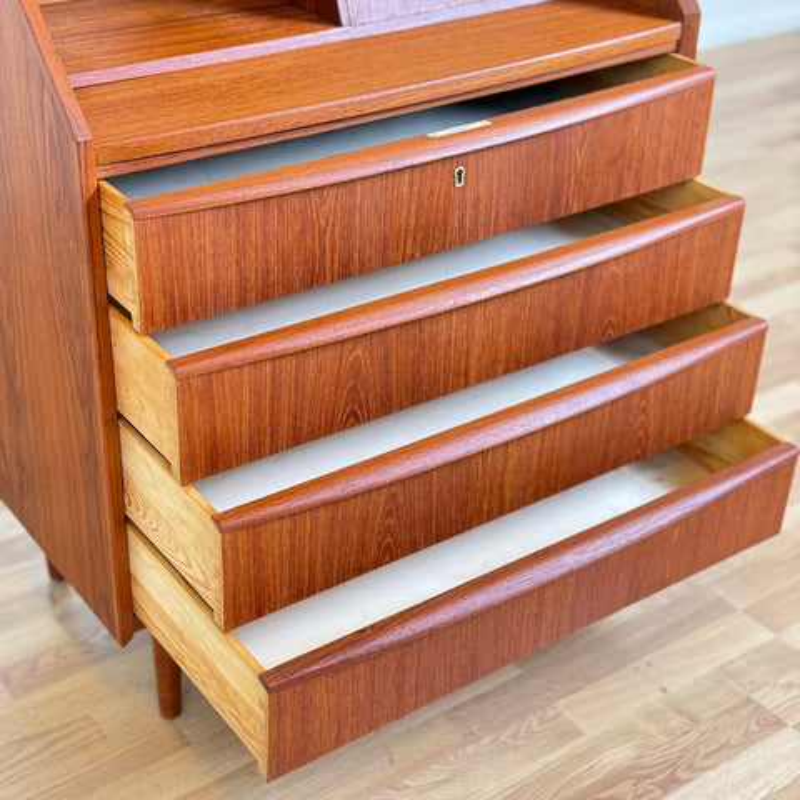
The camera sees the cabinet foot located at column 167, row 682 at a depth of 8.6 feet.
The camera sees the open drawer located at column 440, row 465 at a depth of 7.8 feet.
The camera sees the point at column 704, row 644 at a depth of 9.3 feet.
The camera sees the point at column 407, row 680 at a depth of 7.8 feet.
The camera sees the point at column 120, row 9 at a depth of 8.1 feet.
